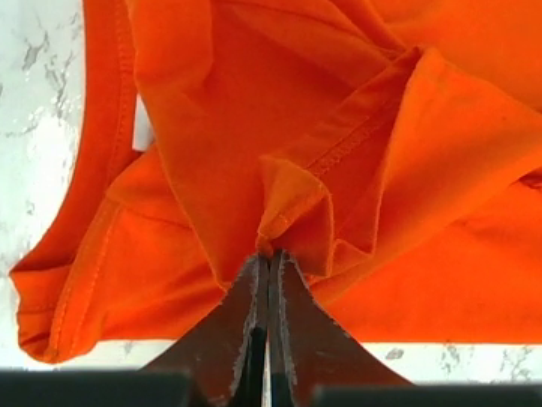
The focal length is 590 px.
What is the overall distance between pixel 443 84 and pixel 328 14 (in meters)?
0.06

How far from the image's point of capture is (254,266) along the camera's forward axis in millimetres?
132

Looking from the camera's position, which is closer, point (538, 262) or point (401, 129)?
point (401, 129)

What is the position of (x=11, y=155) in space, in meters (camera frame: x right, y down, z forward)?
(-0.120, -0.022, 0.270)

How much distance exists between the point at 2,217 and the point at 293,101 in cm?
14.6

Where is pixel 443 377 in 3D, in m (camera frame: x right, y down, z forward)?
(0.100, 0.100, 0.339)

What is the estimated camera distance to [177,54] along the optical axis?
0.844ft

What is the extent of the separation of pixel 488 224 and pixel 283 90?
13.8cm

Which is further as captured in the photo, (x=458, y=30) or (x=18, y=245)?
(x=458, y=30)

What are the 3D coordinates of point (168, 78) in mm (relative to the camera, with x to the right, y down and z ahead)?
(-45, -55, 259)

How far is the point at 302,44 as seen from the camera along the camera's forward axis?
0.893 feet

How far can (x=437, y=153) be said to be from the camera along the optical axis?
278 mm

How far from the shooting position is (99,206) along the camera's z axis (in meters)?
0.27

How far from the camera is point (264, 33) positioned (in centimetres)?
27.0

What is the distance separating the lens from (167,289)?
0.28 meters

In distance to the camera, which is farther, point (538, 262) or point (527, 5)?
point (538, 262)

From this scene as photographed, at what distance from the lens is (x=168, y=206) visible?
271 mm

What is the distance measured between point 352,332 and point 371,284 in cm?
2.8

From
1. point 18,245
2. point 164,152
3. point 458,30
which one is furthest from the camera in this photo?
point 458,30

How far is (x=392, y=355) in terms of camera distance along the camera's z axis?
330mm

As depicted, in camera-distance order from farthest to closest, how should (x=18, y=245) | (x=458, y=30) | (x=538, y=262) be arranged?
1. (x=538, y=262)
2. (x=458, y=30)
3. (x=18, y=245)

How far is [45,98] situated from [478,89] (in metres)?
0.21

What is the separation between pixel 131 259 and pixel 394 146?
0.13 m
